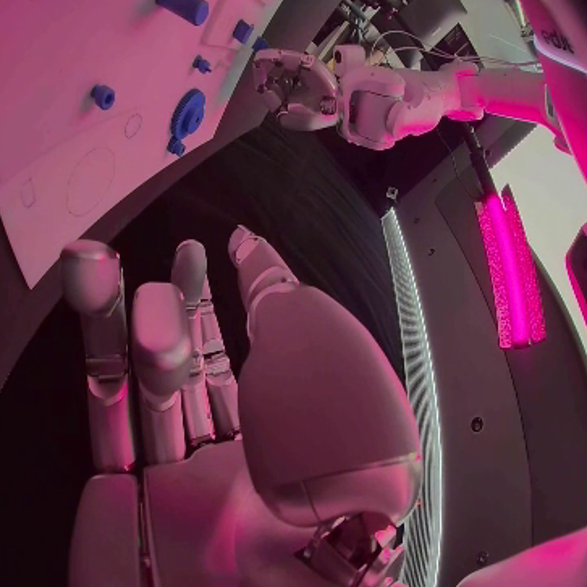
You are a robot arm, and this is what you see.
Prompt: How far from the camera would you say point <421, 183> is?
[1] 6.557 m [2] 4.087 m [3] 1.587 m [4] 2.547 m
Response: 4

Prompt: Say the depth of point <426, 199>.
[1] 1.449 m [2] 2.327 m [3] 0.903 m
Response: 2

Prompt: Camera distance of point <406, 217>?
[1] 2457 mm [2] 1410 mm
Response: 1

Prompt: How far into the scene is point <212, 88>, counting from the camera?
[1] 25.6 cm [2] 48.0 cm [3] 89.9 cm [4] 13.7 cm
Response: 1

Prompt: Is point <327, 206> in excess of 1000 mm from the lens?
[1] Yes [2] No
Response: 1

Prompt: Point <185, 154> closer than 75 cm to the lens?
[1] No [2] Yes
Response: 2

